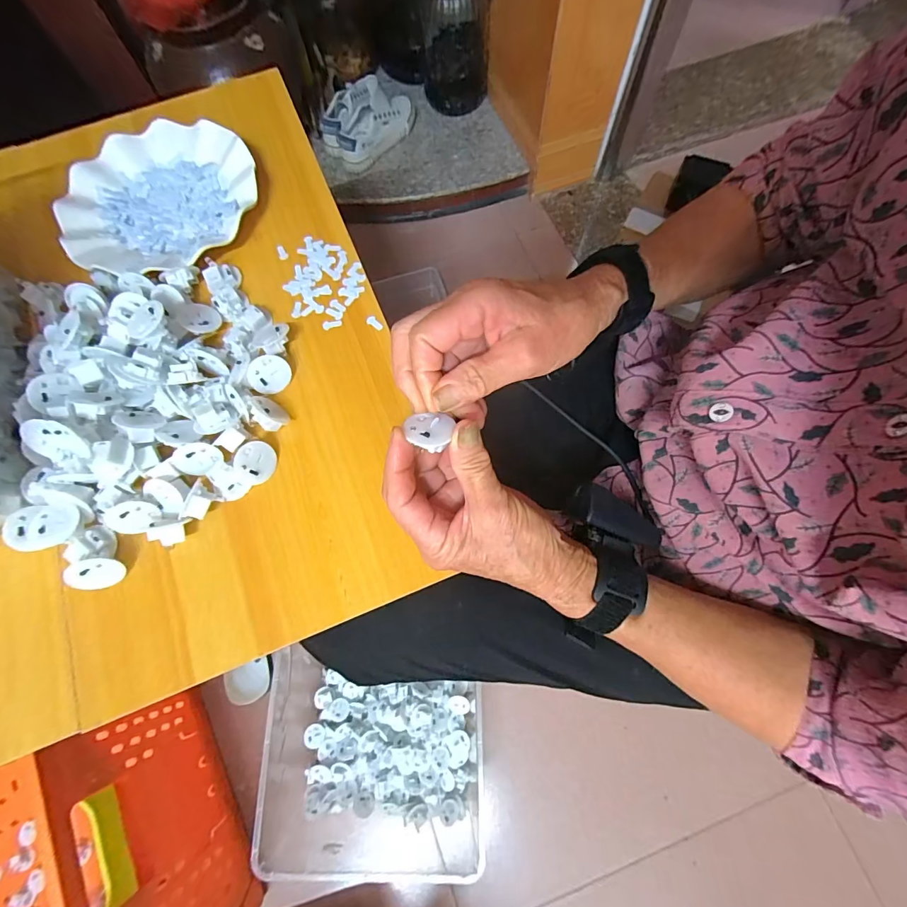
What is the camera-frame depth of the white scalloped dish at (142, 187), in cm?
40.3
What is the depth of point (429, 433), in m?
0.250
